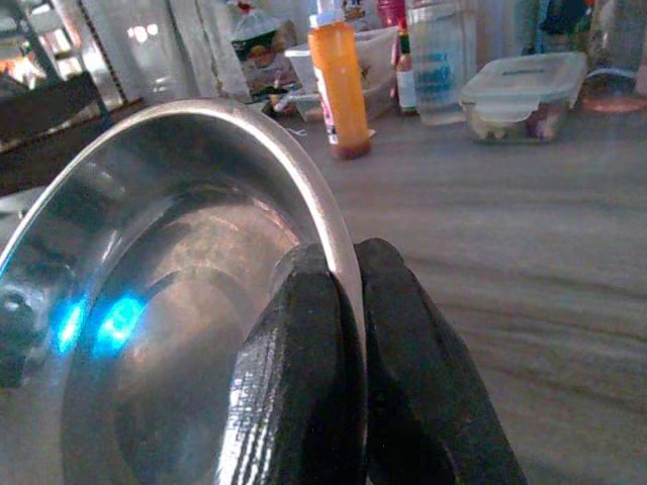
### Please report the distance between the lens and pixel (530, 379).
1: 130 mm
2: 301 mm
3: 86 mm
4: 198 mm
4

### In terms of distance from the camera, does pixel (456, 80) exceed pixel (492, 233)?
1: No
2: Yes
2

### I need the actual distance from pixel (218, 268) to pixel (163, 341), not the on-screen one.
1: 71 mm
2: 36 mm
2

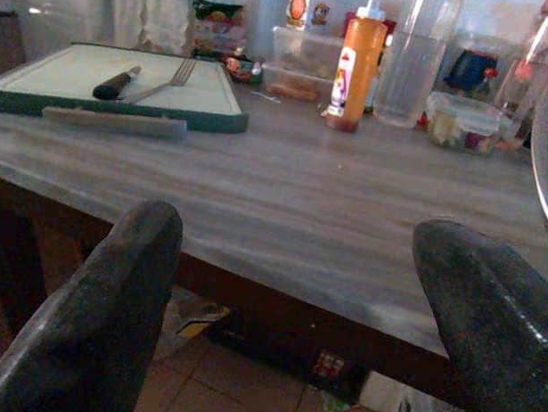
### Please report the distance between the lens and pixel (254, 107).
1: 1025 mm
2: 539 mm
2

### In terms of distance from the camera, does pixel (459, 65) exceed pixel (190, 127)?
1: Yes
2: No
1

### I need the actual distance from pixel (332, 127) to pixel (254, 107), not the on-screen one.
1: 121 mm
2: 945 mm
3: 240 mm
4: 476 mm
1

